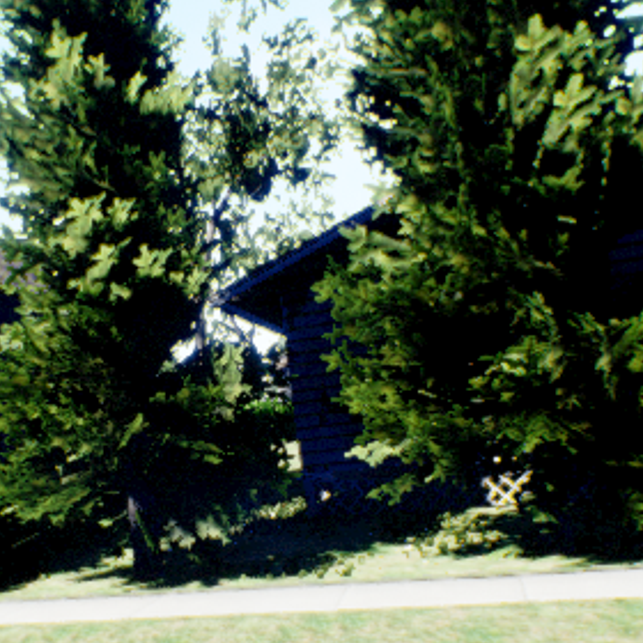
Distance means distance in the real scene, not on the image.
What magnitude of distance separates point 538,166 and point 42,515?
24.9ft

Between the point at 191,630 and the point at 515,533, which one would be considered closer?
the point at 191,630

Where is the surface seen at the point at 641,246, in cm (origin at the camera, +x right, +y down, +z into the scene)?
(508, -110, 1299)

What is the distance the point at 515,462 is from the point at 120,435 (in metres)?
4.97

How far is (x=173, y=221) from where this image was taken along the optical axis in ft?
31.8

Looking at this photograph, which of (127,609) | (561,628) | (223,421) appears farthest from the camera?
(223,421)

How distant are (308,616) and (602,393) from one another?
13.1 feet

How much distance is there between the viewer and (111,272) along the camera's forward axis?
32.0ft

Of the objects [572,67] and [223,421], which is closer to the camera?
[572,67]

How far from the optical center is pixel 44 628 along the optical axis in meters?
7.13

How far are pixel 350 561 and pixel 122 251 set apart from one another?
506 cm

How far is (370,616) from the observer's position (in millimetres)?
6536

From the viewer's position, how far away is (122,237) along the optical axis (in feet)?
33.1

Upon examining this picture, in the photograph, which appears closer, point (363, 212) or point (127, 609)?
point (127, 609)

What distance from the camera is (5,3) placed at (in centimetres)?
1043

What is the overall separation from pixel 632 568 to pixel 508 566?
1483 mm

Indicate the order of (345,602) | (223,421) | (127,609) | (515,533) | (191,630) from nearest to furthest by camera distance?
(191,630) < (345,602) < (127,609) < (223,421) < (515,533)

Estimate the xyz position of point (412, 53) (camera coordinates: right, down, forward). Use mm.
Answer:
(1052, -3294, 10048)

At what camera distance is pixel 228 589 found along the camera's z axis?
27.3 feet

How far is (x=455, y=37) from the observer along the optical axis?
8910 mm

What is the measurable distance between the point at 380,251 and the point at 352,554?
416 cm

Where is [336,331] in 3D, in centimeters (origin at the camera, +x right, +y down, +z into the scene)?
(13, 18, 940)

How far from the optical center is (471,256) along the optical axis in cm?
858
